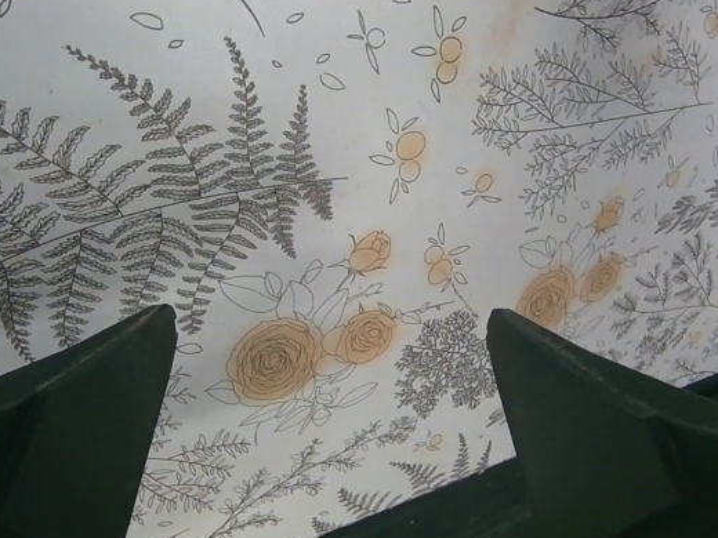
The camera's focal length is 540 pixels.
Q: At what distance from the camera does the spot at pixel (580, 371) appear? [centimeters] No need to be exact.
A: Somewhere near 10 centimeters.
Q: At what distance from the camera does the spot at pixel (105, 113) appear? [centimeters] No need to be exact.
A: Somewhere near 15 centimeters.
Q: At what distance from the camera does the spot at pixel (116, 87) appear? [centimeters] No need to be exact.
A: Somewhere near 15 centimeters.
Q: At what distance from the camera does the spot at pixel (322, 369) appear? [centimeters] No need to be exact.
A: Somewhere near 23 centimeters.
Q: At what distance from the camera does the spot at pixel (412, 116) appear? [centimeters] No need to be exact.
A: Somewhere near 20 centimeters.
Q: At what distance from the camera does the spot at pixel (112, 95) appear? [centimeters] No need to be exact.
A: Somewhere near 15 centimeters.
